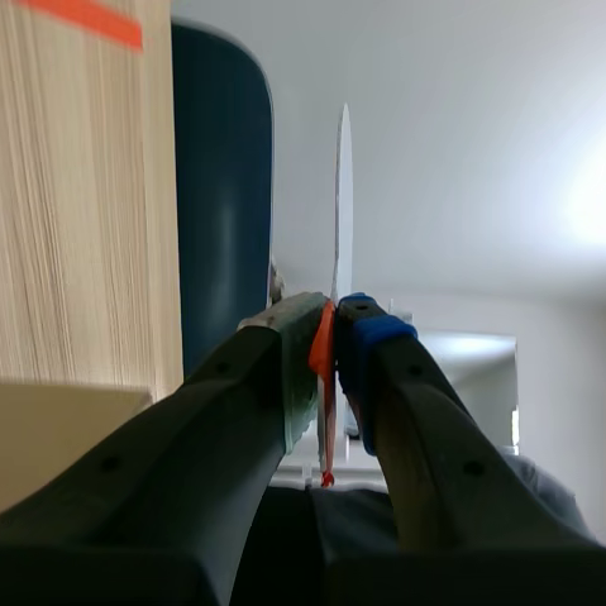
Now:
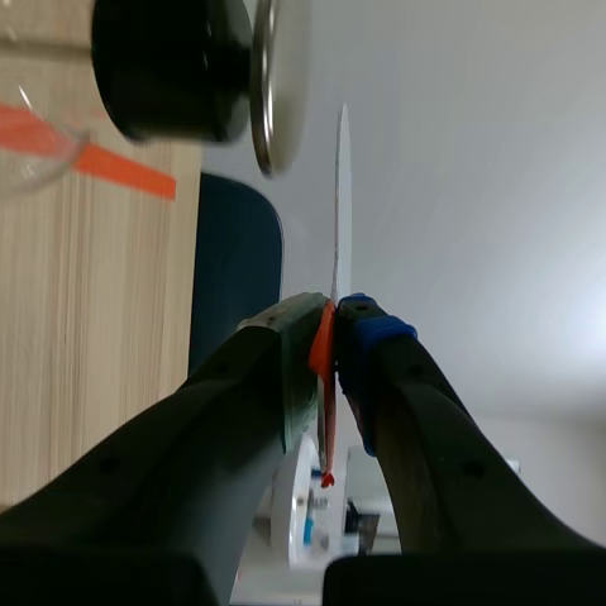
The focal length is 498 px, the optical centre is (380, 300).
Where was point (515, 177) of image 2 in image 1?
[527, 37]
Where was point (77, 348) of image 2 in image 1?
[46, 218]
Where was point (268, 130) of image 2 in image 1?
moved
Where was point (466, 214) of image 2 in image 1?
[471, 82]
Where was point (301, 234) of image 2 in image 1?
[293, 108]
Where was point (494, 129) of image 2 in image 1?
out of view
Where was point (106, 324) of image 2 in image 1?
[77, 193]
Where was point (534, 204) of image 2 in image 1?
[546, 69]
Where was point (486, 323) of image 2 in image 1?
[488, 203]
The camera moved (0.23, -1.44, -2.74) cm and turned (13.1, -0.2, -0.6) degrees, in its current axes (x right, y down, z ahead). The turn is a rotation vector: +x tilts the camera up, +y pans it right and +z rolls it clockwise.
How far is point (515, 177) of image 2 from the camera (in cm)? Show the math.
Same point in image 1: (527, 37)
Lens distortion: small
Corrected for the turn = (527, 37) rotated by (-13.1, 0.2, 0.6) degrees = (518, 170)
Disparity in y = 170 - 177 = -7 px, too small to triangulate
Depth ≈ 123.1 cm
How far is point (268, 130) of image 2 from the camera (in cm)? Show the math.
Same point in image 1: it moved, so can't triangulate
Depth ≈ 11.7 cm
